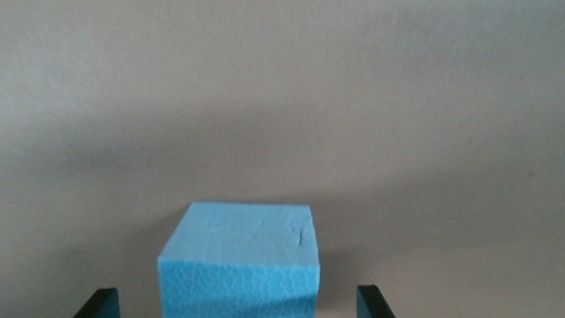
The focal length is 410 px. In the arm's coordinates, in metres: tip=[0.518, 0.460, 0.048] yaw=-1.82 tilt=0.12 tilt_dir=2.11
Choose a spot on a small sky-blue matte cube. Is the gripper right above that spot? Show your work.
Small sky-blue matte cube: pixel (239, 309)
Spot straight below the gripper: (239, 295)
Error right in the image ≈ 0.002 m
Error up in the image ≈ 0.007 m (as if seen from straight overhead; perspective puts the point's pixel below the landing spot)
Image right, in the arm's axes = (cos(yaw), sin(yaw)) = (cos(-1.82), sin(-1.82)) = (-0.247, -0.969)
Image up, in the arm's axes = (-sin(yaw), cos(yaw)) = (0.969, -0.247)
Move = error right * image right + error up * image up = 0.002 * (-0.247, -0.969) + 0.007 * (0.969, -0.247) = (0.006, -0.004) m
Target = tip + move = (0.518, 0.460) + (0.006, -0.004) = (0.524, 0.456) m
Length of the move = sqrt(0.006^2 + (-0.004)^2) = 0.007 m
Lined up (within 0.02 m)? 0.007 < 0.02, so yes
